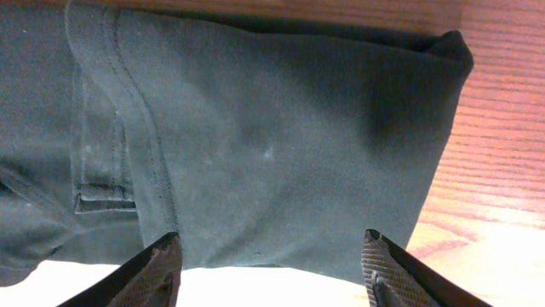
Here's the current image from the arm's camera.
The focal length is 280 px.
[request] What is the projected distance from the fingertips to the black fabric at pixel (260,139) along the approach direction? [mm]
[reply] 67
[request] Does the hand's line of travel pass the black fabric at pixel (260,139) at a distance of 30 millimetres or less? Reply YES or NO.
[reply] YES.
